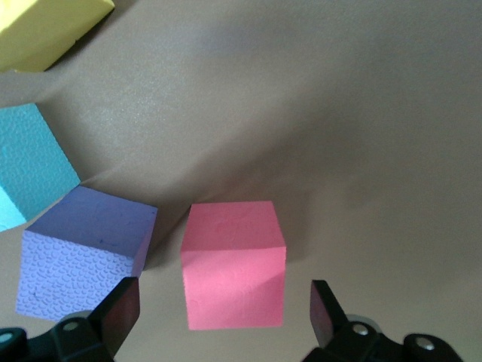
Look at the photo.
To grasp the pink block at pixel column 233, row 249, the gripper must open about 5.8 centimetres.
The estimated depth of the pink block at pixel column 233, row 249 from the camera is 16.2 centimetres.
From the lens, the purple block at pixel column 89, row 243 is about 15.9 centimetres away.
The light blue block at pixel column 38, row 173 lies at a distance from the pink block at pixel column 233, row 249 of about 12.3 centimetres.
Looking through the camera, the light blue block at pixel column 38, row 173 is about 17.0 centimetres away.
